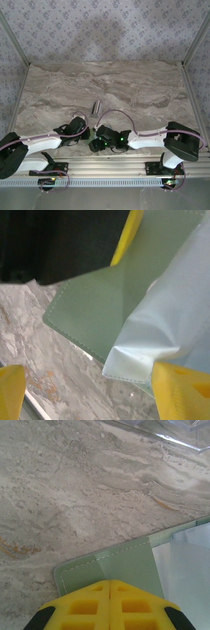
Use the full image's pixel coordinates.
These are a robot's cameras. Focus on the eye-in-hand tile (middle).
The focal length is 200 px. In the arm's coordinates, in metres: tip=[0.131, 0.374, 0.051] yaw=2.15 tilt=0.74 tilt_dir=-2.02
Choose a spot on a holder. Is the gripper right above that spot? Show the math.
Holder: pixel (90, 307)
Where the gripper would land: (100, 367)
Offset right in the picture ≈ -0.013 m
Offset up in the picture ≈ 0.035 m
Picture right, in the arm's axes = (cos(yaw), sin(yaw)) = (cos(2.15), sin(2.15)) = (-0.547, 0.837)
Picture up, in the arm's axes = (-sin(yaw), cos(yaw)) = (-0.837, -0.547)
Move = offset right × picture right + offset up × picture up = -0.013 × (-0.547, 0.837) + 0.035 × (-0.837, -0.547) = (-0.022, -0.030) m
New position = tip + move = (0.131, 0.374) + (-0.022, -0.030) = (0.109, 0.344) m
Length of the move = √((-0.022)² + (-0.030)²) = 0.037 m
Lined up (within 0.02 m)? 0.037 ≥ 0.02, so no
